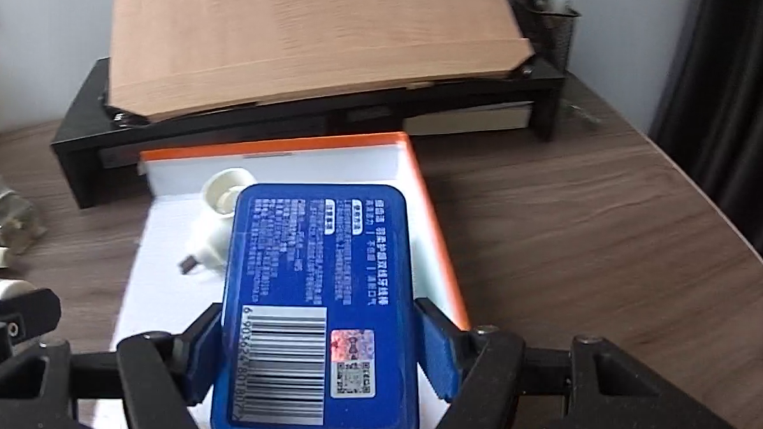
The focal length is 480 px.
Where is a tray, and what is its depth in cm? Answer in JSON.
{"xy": [422, 210], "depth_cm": 33.5}
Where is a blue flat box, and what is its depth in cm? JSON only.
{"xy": [315, 299], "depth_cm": 12.7}
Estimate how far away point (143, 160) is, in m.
0.403
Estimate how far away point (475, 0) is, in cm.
43.2
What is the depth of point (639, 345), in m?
0.271
